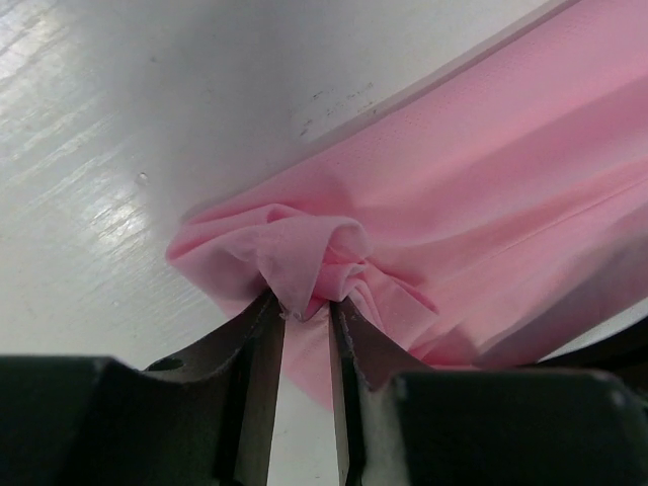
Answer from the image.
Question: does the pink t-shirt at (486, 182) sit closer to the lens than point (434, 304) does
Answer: yep

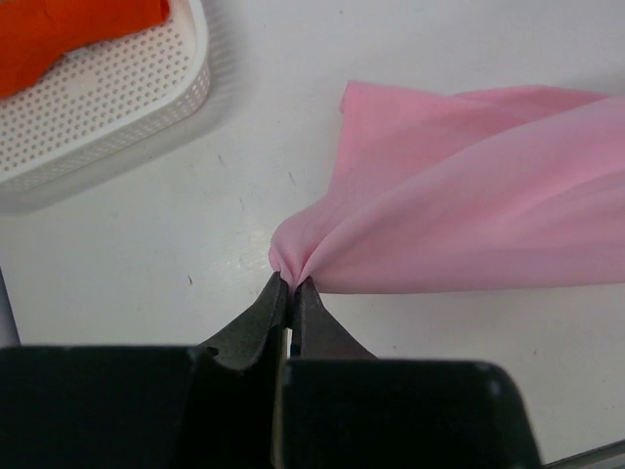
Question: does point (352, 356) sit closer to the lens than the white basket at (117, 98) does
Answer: yep

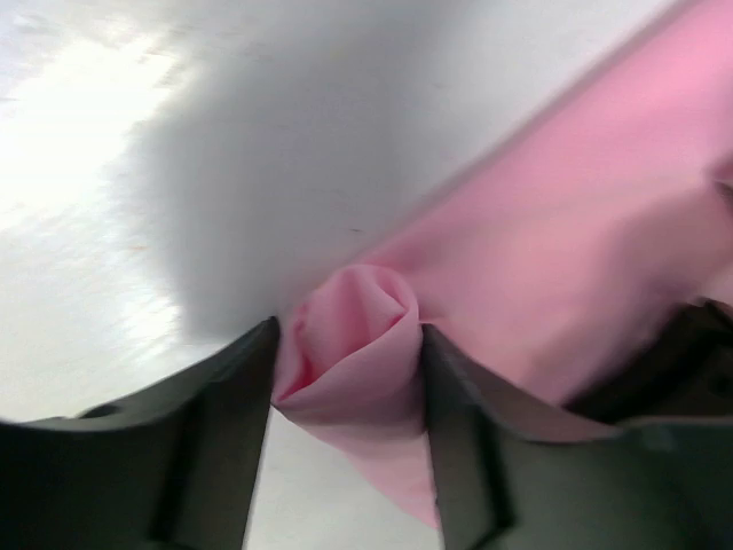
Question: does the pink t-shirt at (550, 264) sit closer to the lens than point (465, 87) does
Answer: nope

